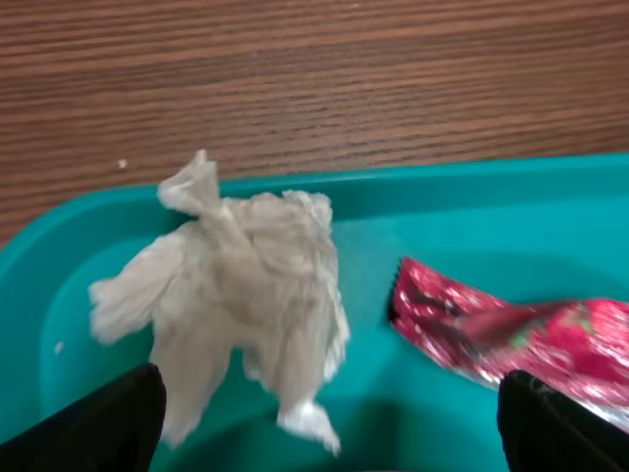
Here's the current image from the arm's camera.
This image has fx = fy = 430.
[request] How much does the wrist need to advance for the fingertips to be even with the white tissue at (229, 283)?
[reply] Roughly 32 millimeters.
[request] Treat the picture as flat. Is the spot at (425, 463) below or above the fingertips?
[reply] The spot at (425, 463) appears below the fingertips in the picture.
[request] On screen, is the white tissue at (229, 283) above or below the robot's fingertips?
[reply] In the picture, the white tissue at (229, 283) is above the robot's fingertips.
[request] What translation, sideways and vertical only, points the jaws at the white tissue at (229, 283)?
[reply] Just 29 millimeters to the left and 7 millimeters up.
